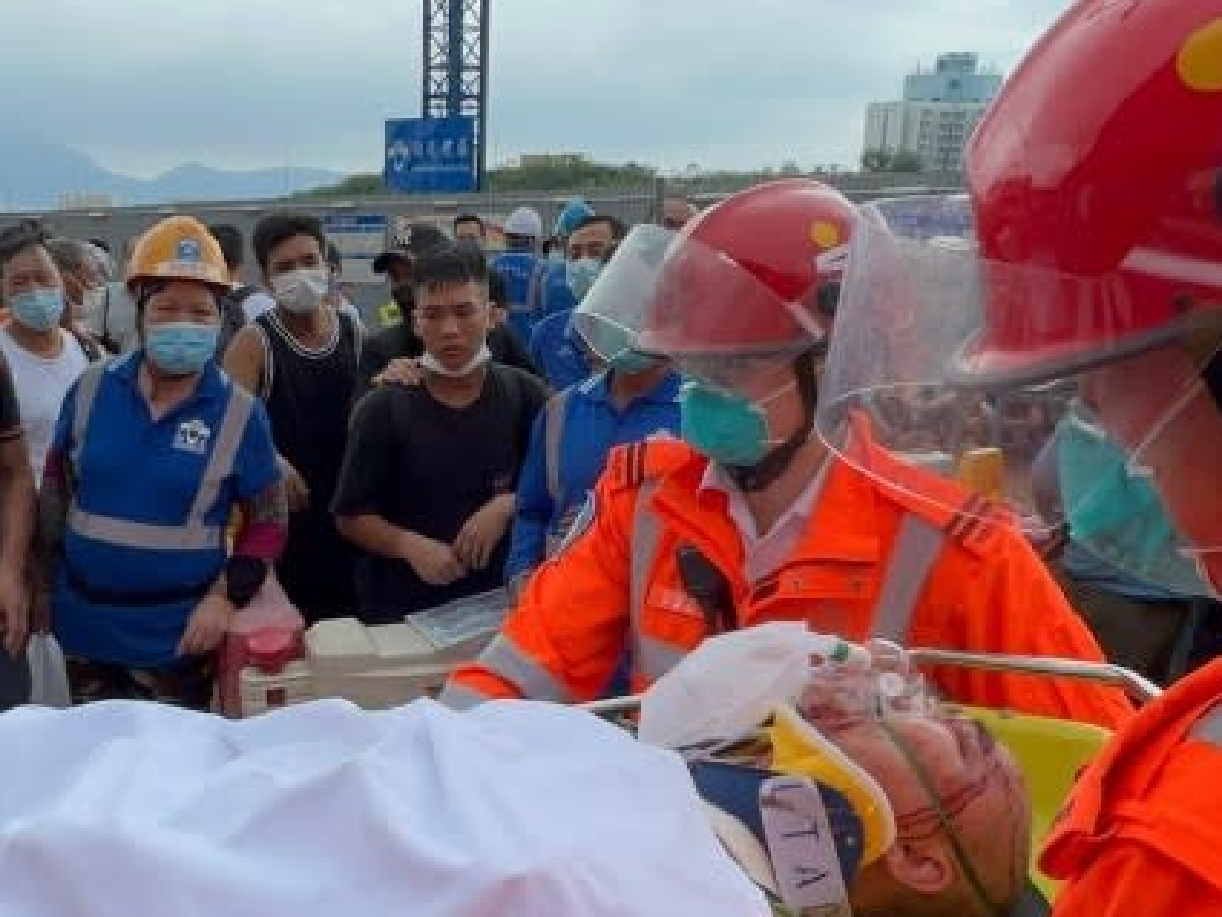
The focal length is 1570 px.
<question>How far back from the lens is the red helmet at <751, 274>? No need to be exact.</question>
<answer>58 in.</answer>
<question>distance from camera to the blue face mask at <1119, 510>? No need to be exact.</question>
<answer>32 in.</answer>
